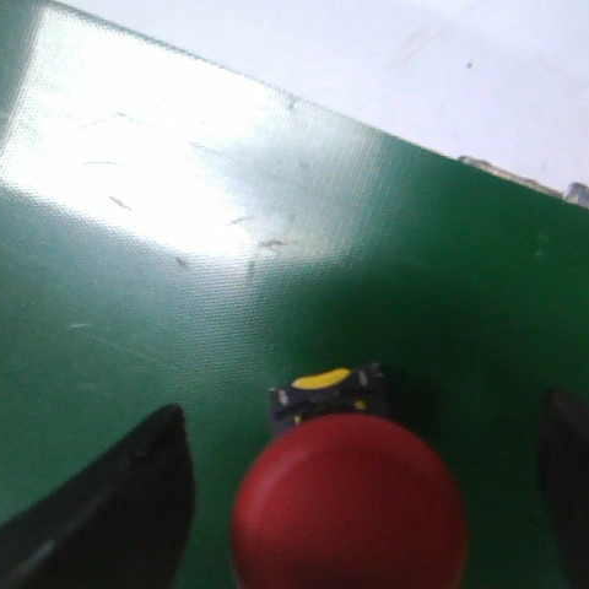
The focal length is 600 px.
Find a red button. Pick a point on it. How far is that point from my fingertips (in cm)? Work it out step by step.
Where the fingertips would meet: at (373, 446), depth ≈ 11.7 cm
Red button: at (346, 503), depth ≈ 9.7 cm
Forward = object depth - fingertip depth = 9.7 - 11.7 = -2.0 cm
Right of the fingertips ≈ -0.5 cm
Down from the fingertips ≈ 0.4 cm
Total distance = √(forward² + right² + down²) = √((-2.0)² + (-0.5)² + 0.4²) = 2.1 cm
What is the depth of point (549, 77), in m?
0.252
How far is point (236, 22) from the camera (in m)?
0.242
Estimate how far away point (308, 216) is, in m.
0.172
